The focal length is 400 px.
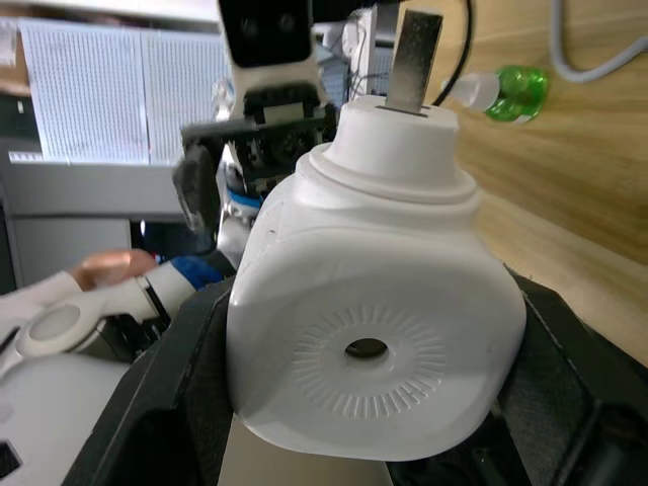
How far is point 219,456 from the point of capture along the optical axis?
7.6cm

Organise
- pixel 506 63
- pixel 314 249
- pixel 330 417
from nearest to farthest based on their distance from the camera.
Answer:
pixel 314 249
pixel 330 417
pixel 506 63

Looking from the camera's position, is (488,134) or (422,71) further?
(488,134)

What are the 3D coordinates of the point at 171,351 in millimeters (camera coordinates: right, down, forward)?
(-26, 18, 67)

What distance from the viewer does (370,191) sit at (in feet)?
0.23

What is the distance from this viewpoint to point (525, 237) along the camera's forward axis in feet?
1.14

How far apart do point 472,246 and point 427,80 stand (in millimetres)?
31

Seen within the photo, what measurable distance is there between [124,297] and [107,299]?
0.01 meters

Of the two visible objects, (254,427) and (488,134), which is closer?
(254,427)

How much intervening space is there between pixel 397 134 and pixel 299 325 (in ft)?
0.12

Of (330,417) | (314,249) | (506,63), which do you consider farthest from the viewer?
(506,63)

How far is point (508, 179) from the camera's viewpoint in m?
0.37

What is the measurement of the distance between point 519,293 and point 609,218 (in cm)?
25.2

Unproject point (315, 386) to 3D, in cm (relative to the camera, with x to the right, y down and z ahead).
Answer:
(-0.2, 2.9, 8.1)

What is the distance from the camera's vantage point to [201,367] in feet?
0.22

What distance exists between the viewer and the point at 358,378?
8.2 cm

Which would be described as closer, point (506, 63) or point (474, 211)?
point (474, 211)

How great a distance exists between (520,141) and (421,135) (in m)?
0.34

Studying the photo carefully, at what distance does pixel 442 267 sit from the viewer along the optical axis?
6.6 cm

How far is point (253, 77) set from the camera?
180mm

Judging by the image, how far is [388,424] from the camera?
0.281ft

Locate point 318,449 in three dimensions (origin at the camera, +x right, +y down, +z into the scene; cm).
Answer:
(-0.2, 4.6, 8.9)

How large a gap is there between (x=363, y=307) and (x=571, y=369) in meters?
0.03
